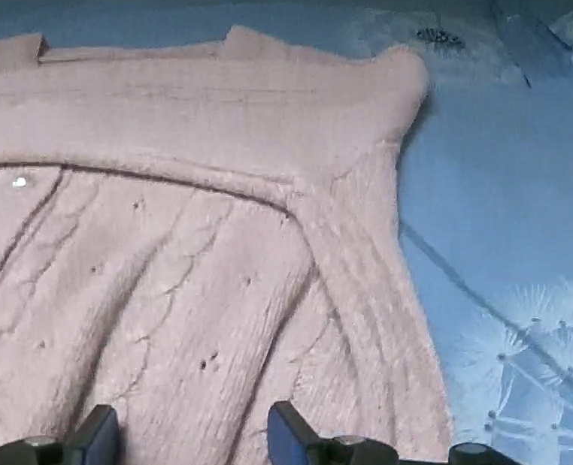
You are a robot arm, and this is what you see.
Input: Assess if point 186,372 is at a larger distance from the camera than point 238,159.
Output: No
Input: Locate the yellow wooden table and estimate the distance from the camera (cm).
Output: Not in view
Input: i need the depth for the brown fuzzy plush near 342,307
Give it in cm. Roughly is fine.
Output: Not in view
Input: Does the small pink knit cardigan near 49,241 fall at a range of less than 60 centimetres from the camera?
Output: Yes
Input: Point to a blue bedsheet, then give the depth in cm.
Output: 559,241, 26 centimetres
